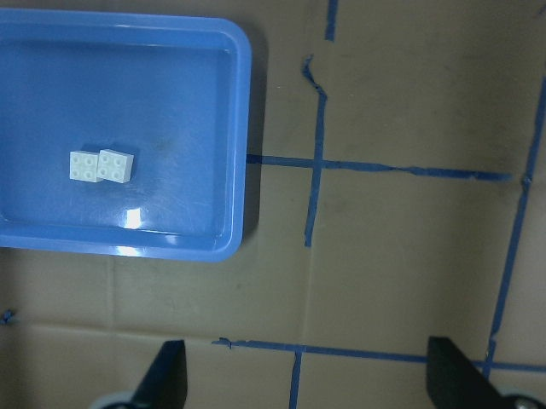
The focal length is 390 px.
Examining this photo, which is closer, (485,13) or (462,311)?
(485,13)

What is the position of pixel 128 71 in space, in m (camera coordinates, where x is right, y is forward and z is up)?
(-0.170, 0.448, 0.149)

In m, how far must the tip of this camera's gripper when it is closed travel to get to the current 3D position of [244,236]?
0.325

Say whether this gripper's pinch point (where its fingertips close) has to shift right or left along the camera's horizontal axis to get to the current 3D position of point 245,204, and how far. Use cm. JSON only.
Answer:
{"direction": "left", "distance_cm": 5.0}

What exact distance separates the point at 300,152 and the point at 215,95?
0.117m

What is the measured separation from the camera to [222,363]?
1.703ft

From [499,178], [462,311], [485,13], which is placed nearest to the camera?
[485,13]

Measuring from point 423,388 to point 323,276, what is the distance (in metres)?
0.203

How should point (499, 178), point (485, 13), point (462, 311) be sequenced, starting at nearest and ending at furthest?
point (485, 13) < point (499, 178) < point (462, 311)

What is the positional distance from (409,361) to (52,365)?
0.478m

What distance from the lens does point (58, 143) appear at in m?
0.471

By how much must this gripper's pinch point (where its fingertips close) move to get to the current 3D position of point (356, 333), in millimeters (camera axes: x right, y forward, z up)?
(88, 339, -107)

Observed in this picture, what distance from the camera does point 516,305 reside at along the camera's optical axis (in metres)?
0.480

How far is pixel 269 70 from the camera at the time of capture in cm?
43.9

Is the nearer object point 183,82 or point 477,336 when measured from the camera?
point 183,82

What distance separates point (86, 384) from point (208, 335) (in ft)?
0.628

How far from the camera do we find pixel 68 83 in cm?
45.5

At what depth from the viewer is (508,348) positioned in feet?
1.614

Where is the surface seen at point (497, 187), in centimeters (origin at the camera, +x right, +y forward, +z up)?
(25.2, 45.2, 1.6)

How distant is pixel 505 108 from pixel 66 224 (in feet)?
1.756

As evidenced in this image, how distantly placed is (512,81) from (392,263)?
0.242 meters

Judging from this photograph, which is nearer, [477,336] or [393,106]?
[393,106]

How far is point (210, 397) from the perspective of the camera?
53.1 cm

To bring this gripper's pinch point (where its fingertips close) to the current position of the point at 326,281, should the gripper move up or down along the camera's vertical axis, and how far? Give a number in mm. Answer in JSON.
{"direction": "down", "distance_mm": 39}

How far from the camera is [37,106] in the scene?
1.519 feet

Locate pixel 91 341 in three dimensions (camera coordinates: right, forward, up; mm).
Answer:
(-249, 524, -186)

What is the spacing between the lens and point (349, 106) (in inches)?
17.40
